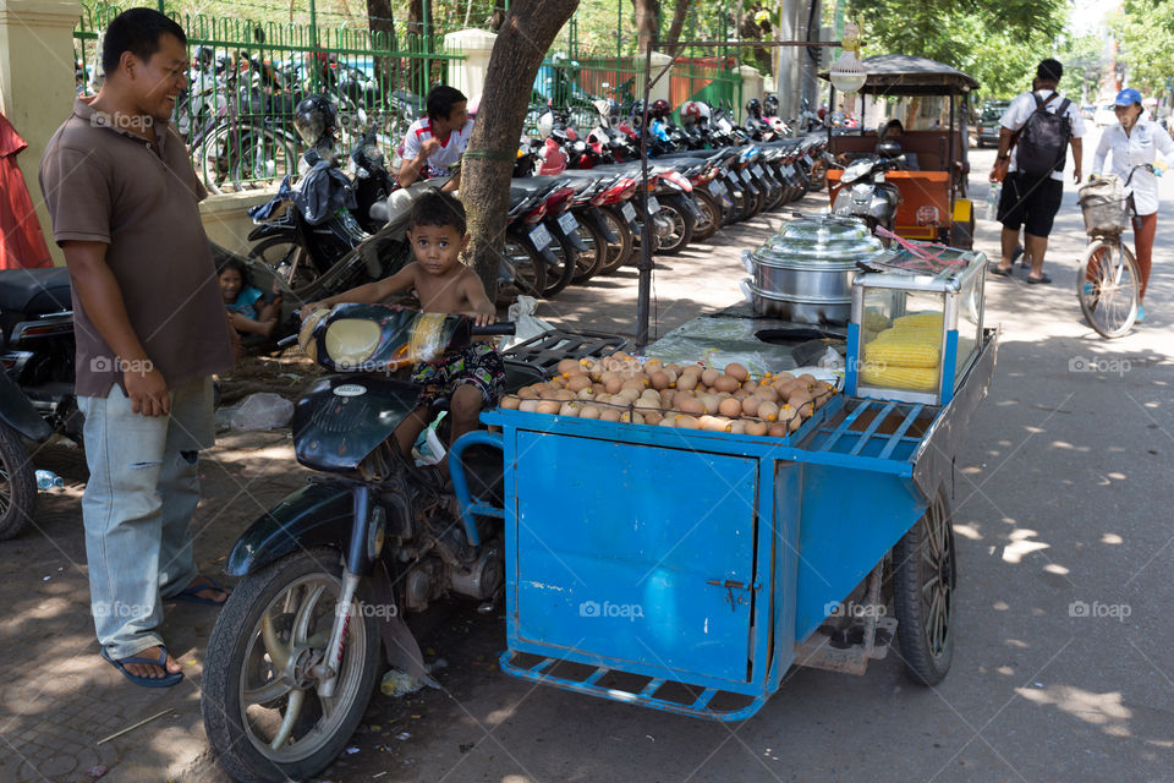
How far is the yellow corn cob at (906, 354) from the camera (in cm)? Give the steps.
Opposite edges: (864, 352), (940, 356)
Real size ≈ 22.1 cm
Size in the image = √((940 - 864)² + (356 - 352)²) = 76 px
Focal length ≈ 1060 px
Distance = focal length × real size / size in the image = 1060 × 22.1 / 76 = 308.2 cm
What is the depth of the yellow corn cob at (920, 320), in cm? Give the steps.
Opposite edges: (894, 319), (943, 321)
Real size ≈ 14.1 cm
Size in the image = √((943 - 894)² + (321 - 319)²) = 49 px
Distance = focal length × real size / size in the image = 1060 × 14.1 / 49 = 305.0 cm
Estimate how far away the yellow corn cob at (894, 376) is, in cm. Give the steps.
Opposite edges: (859, 374), (938, 380)
Real size ≈ 23.3 cm
Size in the image = √((938 - 859)² + (380 - 374)²) = 79 px
Distance = focal length × real size / size in the image = 1060 × 23.3 / 79 = 312.6 cm
